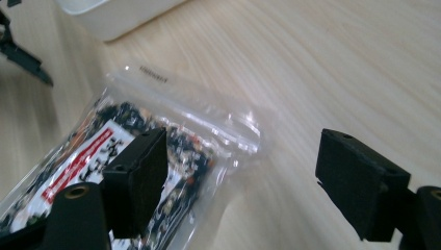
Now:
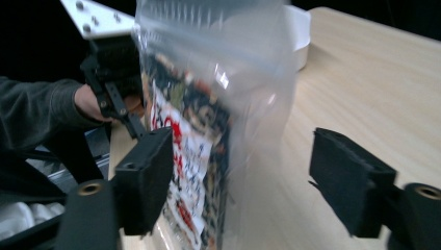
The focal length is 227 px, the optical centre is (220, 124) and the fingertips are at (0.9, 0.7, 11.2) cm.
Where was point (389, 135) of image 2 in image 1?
[345, 74]
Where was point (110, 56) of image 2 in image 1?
out of view
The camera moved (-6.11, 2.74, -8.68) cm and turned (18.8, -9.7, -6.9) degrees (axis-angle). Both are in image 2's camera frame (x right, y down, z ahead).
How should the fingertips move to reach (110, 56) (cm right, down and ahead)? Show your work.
Same point in image 1: out of view, so can't triangulate
Depth by eye ≈ 25.0 cm
Right of the camera = (x - centre x) × depth / focal length = (110 - 220) × 25.0 / 227 = -12.1 cm
Down from the camera = (y - centre y) × depth / focal length = (56 - 124) × 25.0 / 227 = -7.5 cm
From the fingertips = (right, down, depth) - fingertips = (-12.1, -7.5, 25.0) - (0.9, 0.7, 11.2) = (-13.0, -8.2, 13.8) cm
Would the fingertips close on that exact spot? no
